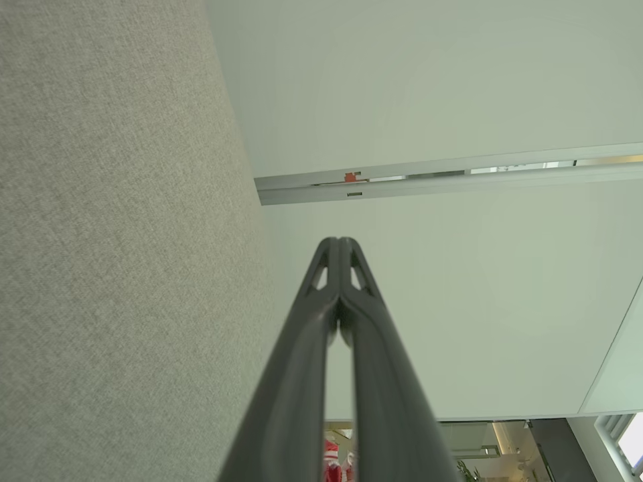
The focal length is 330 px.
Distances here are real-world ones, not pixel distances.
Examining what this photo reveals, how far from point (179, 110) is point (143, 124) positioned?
0.050 metres

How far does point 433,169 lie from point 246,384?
58.0 centimetres

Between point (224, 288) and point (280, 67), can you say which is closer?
point (224, 288)

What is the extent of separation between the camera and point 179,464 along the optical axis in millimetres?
234

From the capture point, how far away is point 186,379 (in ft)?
0.805

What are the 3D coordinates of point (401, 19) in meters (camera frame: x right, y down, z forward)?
(0.144, -0.399, 0.565)

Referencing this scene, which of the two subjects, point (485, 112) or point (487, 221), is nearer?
point (485, 112)

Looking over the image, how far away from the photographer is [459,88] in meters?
0.616

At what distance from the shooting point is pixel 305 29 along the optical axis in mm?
589

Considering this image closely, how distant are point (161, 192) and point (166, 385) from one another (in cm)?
13.2

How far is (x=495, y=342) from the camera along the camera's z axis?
972 millimetres

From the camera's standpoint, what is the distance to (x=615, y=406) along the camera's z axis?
1070mm

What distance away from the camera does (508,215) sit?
0.750m

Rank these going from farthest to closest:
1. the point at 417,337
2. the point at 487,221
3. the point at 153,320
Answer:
1. the point at 417,337
2. the point at 487,221
3. the point at 153,320

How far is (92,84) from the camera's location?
175mm

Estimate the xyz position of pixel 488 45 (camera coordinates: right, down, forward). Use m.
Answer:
(0.307, -0.359, 0.571)

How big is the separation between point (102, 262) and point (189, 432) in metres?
0.150

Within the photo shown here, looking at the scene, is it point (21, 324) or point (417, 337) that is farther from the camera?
point (417, 337)

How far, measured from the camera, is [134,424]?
0.641 feet

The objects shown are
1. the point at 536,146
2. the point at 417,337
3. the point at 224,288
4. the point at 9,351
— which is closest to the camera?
the point at 9,351

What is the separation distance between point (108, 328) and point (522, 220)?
32.62 inches

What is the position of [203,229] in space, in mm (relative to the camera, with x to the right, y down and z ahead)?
(-100, -10, 278)

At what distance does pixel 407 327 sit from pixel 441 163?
50.3 cm
